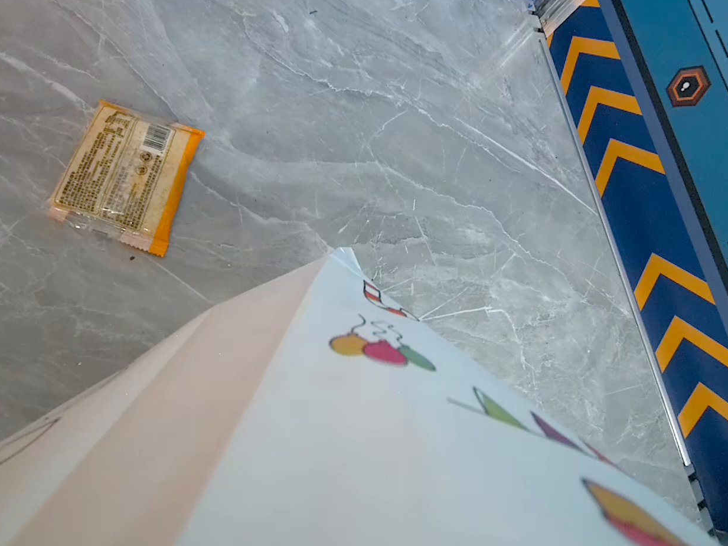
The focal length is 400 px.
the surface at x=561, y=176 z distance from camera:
20 inches
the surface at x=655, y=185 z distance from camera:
21 inches
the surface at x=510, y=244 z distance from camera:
18 inches
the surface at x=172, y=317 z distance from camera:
12 inches
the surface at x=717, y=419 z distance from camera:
20 inches
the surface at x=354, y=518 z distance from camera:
3 inches
